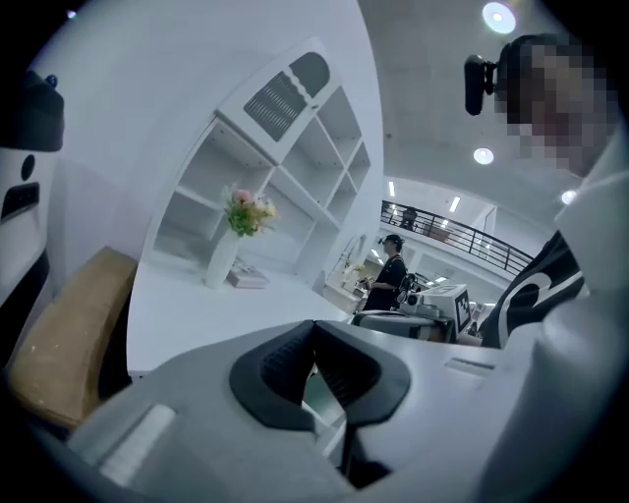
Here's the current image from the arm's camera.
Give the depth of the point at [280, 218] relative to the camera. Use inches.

39.2 in

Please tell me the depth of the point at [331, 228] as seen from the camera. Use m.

1.184 m

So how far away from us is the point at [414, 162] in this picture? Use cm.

382.6 cm

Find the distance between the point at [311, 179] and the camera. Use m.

1.003 m

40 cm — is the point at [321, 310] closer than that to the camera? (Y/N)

N

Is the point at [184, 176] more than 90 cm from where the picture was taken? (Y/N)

N

